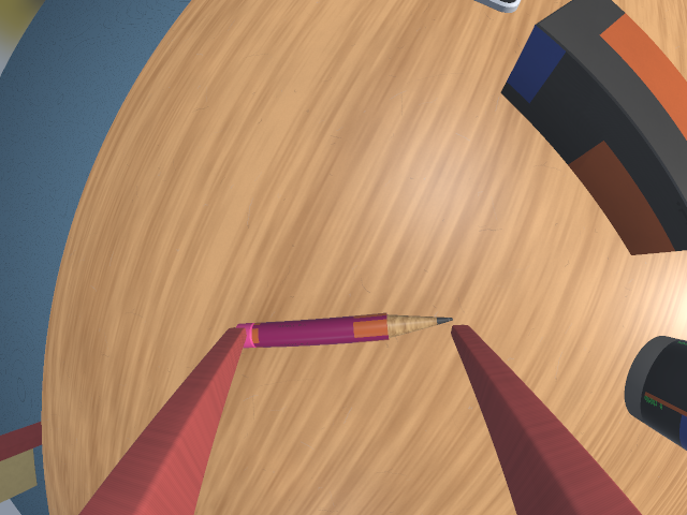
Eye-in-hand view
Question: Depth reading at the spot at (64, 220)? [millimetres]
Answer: About 1229 mm.

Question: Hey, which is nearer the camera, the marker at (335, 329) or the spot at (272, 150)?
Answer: The marker at (335, 329).

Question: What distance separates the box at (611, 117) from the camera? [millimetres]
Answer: About 80 mm.

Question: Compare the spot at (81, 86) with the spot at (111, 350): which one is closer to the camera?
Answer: The spot at (111, 350).

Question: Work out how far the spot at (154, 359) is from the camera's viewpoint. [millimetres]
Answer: About 155 mm.

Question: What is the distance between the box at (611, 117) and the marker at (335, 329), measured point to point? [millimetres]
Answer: About 134 mm.

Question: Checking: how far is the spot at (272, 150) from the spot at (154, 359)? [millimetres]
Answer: About 130 mm.

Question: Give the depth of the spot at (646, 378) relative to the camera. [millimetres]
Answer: About 98 mm.

